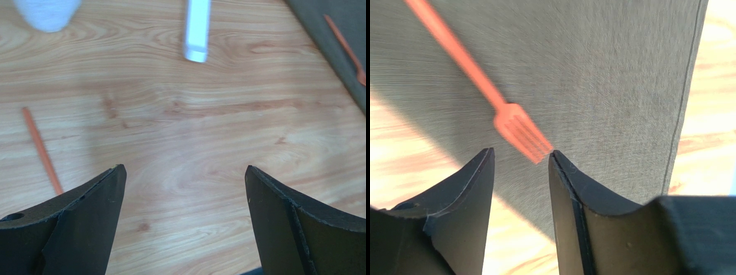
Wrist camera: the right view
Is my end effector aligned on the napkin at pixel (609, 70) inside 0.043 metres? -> no
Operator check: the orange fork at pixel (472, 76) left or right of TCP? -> Left, judging by the image.
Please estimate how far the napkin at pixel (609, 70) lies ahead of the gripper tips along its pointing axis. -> 0.10 metres along the approach axis.
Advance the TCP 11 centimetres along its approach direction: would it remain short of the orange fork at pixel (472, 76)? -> no
